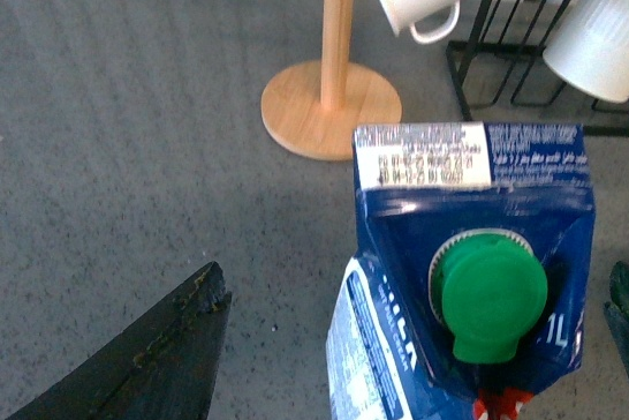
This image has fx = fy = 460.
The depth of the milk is 11.9 centimetres.
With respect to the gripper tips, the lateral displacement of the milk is 1.8 centimetres right.
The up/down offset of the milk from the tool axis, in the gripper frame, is 1.2 centimetres down.
